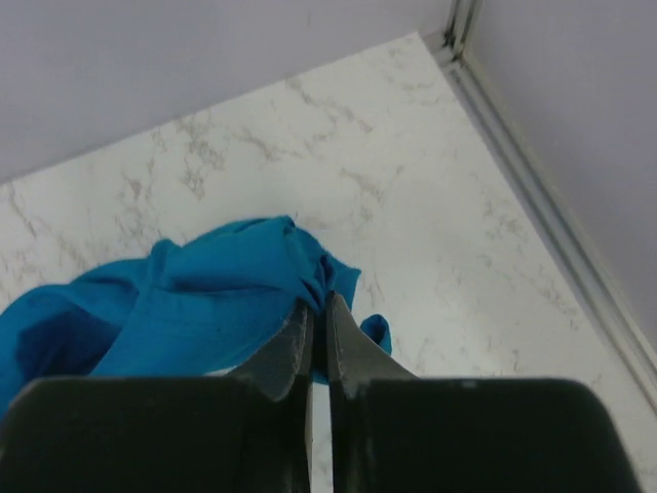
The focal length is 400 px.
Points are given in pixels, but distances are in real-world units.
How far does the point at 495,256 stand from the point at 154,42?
1.517 feet

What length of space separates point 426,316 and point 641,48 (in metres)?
0.315

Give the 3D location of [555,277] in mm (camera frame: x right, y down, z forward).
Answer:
(258, 34, 448)

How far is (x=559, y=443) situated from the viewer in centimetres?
3.0

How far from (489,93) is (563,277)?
0.274 meters

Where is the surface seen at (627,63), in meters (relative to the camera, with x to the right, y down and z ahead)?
(0.274, -0.168, 0.362)

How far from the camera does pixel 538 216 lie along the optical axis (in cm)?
48.6

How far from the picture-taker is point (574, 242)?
1.554 feet

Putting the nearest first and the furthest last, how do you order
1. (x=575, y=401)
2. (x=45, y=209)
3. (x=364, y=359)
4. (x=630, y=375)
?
1. (x=575, y=401)
2. (x=364, y=359)
3. (x=630, y=375)
4. (x=45, y=209)

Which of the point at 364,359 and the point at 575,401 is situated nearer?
the point at 575,401

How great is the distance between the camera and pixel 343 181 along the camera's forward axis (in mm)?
511

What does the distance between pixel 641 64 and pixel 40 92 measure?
62.0cm

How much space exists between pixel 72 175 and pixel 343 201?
38.1cm

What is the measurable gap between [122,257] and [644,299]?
0.615m

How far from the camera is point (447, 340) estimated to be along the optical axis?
17.23 inches

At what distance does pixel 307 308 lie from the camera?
12.7 centimetres

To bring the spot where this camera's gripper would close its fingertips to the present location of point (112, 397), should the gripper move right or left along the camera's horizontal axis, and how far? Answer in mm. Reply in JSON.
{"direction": "left", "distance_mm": 16}

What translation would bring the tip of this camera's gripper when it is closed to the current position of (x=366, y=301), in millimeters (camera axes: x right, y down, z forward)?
(48, 41, 311)

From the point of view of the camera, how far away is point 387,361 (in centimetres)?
8.6

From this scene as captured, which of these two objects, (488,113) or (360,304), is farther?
(488,113)

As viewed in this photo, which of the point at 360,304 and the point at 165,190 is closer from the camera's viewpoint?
the point at 360,304

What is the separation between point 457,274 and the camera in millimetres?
460

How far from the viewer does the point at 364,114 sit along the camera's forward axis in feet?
1.769

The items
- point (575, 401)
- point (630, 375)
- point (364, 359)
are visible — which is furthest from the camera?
point (630, 375)

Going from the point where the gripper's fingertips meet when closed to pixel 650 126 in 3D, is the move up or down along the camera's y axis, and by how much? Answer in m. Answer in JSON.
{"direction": "up", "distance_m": 0.131}

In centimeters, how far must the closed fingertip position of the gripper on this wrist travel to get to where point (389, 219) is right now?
35.3

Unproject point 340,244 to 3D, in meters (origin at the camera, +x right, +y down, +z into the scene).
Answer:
(0.016, -0.003, 0.484)
